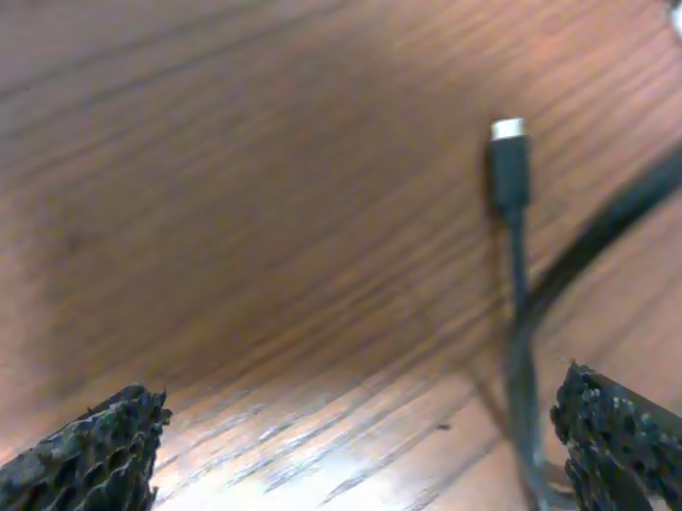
Point x=344, y=213 lies at roughly 14.4 cm from the camera.
The Euclidean distance from point x=249, y=33 to point x=524, y=212 measures 10.7 cm.
Judging by eye, point x=262, y=92 is 14.3 cm from the camera.
Point x=507, y=178 and point x=344, y=213 are 5.5 cm apart.
The vector from point x=442, y=420 to point x=262, y=92 has a length of 11.7 cm.
